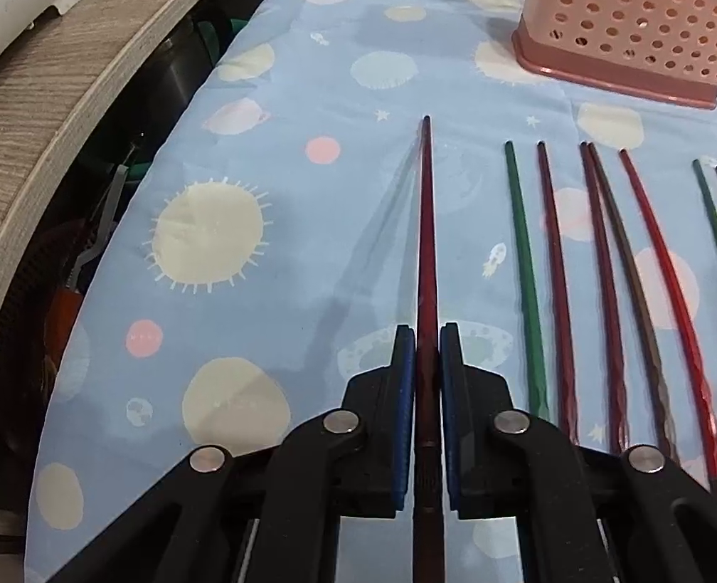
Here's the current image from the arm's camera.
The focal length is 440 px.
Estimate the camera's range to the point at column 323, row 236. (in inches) It's about 8.4 inches away.
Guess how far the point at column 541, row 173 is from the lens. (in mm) Roughly 223 millimeters from the viewpoint.
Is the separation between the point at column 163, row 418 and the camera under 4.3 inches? no
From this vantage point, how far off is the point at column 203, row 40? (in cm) Roughly 47.9 centimeters from the viewpoint.
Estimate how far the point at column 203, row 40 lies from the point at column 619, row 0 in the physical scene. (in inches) Estimated: 19.3 inches.
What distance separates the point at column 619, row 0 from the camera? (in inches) About 7.8 inches.
